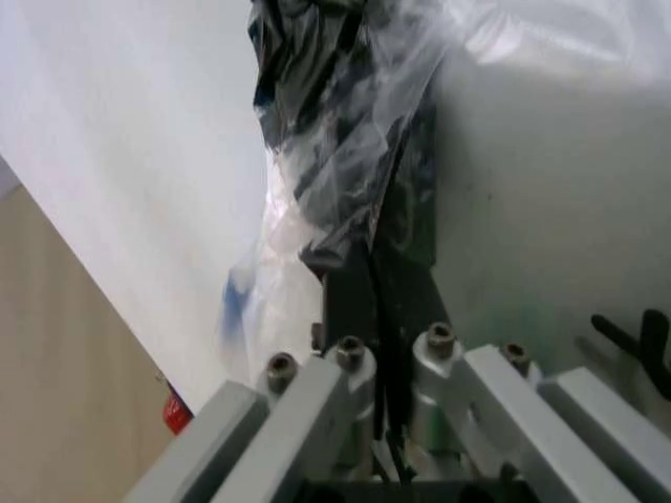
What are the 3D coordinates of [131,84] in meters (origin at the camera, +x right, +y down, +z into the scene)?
(-0.169, -0.108, 0.285)

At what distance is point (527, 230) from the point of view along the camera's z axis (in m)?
0.110

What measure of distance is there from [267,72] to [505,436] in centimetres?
12.0

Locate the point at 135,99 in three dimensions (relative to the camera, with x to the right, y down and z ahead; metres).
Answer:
(-0.170, -0.101, 0.294)

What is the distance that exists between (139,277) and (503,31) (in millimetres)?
567

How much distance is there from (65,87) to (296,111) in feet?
1.237

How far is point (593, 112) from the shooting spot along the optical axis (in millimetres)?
86

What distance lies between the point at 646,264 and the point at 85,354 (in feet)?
7.225

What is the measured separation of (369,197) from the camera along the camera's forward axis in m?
0.122

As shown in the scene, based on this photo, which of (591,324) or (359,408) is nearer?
(359,408)

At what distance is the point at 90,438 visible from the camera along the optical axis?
1729mm

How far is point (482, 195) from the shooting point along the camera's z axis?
0.371 ft

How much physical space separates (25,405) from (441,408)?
2201 mm

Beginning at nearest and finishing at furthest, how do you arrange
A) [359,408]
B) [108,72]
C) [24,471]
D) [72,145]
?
[359,408] < [108,72] < [72,145] < [24,471]

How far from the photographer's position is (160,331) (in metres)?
0.615

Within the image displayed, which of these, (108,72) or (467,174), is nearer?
(467,174)

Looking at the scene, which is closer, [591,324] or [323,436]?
[323,436]

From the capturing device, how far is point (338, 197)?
0.127m

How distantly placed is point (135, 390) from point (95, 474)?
33.5 cm

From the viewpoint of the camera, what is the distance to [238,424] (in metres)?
0.072

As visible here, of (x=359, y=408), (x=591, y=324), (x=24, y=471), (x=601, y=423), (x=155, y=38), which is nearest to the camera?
(x=601, y=423)

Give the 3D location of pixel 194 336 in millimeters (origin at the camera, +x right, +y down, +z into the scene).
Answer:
(-203, 92, 504)

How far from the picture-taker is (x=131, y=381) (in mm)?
1859
